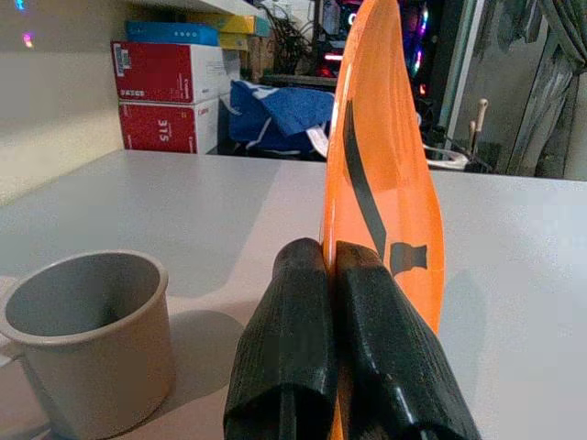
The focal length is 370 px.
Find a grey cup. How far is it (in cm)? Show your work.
Position in the image: (87, 340)
Endpoints: (19, 351), (170, 340)
Span in the image = √((170 - 19)² + (351 - 340)²) = 151 px
Physical span ≈ 7.6 cm
Distance from the camera = focal length × physical span / span in the image = 370 × 7.6 / 151 = 18.6 cm
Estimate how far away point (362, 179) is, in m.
0.154
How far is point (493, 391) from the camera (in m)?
0.249
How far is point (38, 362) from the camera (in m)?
0.173
